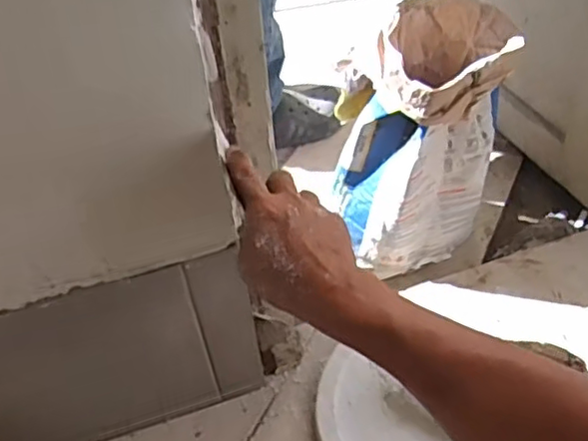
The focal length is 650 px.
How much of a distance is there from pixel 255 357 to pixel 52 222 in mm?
344

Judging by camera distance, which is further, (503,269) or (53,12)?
(503,269)

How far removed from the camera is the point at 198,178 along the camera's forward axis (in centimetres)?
61.2

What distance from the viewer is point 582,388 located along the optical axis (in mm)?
371

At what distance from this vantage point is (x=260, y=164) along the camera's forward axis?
63.7cm

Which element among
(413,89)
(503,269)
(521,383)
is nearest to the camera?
(521,383)

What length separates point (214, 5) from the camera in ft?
1.679

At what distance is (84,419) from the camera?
0.851 metres

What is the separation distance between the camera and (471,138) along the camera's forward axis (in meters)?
0.959

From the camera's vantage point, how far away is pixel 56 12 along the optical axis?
49.4 centimetres

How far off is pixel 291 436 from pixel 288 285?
1.419 ft

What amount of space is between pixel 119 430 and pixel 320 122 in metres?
0.737

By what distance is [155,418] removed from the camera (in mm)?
891

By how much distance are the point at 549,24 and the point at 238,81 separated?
77.5cm

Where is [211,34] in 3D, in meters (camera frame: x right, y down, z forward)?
(-0.065, -0.150, 0.530)

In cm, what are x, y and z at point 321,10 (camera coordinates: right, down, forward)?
(8.9, -64.8, 198.4)

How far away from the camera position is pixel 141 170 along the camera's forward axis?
0.604m

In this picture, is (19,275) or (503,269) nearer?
(19,275)

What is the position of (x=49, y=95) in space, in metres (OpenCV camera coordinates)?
(-0.188, -0.099, 0.539)

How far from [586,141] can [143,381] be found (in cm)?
83.7

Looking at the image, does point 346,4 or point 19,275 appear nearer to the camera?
point 19,275

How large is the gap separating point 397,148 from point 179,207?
37.1 cm

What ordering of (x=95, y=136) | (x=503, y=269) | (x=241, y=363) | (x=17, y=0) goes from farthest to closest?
(x=503, y=269) > (x=241, y=363) > (x=95, y=136) > (x=17, y=0)
